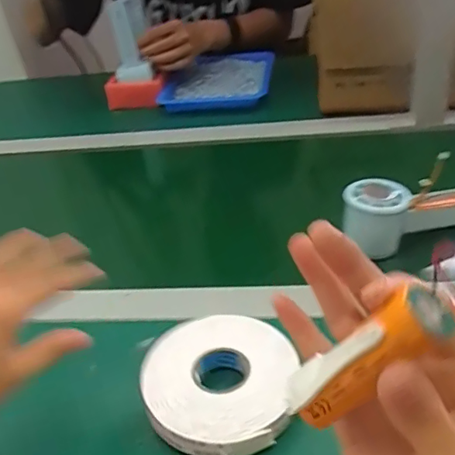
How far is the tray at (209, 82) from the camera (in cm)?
89.3
